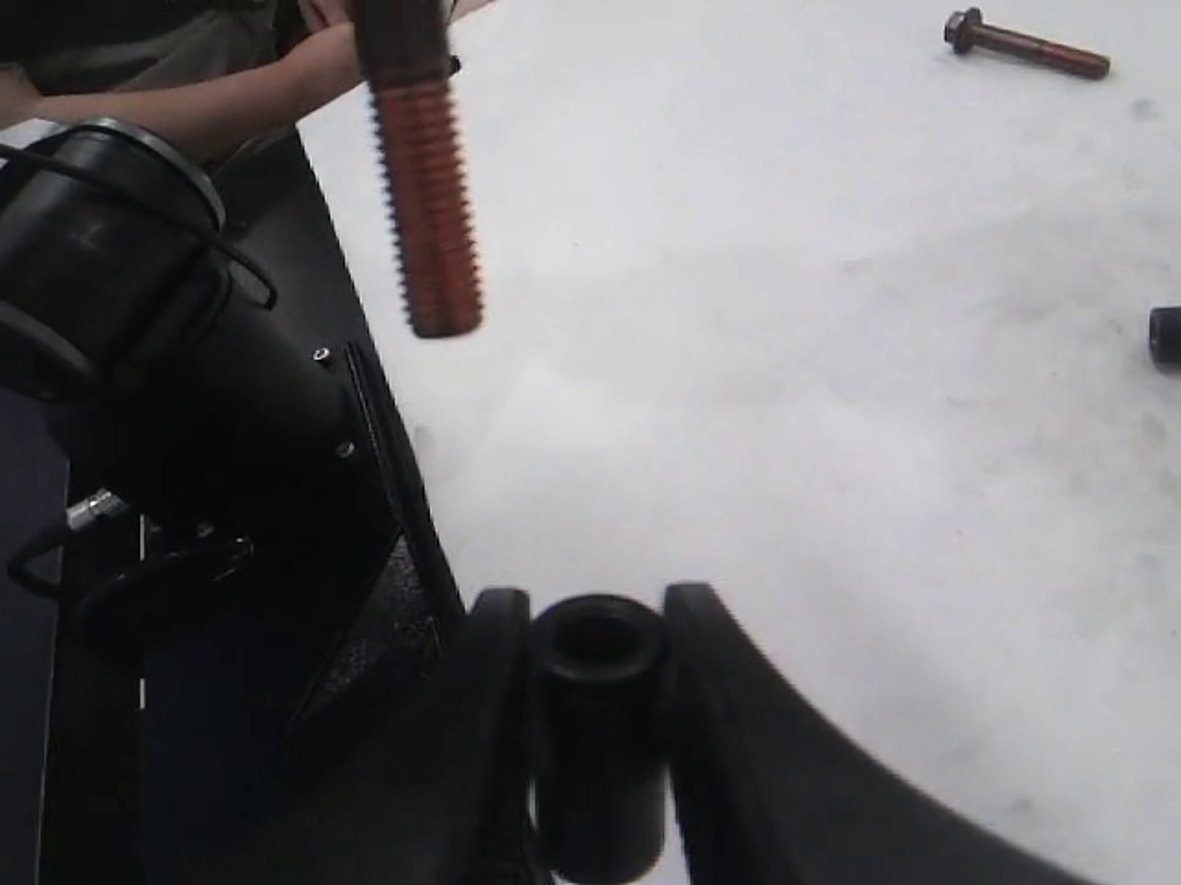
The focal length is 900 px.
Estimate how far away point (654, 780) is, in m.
0.11
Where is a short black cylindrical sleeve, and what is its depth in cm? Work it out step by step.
Position in the image: (602, 736)
Edges: (534, 739), (659, 739)
Apparent span = 659 - 534 = 125 px
Real span ≈ 1.5 cm
Depth = focal length · real span / apparent span = 900 · 1.5 / 125 = 10.8 cm
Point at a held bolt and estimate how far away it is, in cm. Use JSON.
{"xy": [421, 203], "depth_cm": 10.3}
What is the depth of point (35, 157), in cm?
31.5
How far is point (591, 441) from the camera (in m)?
0.37
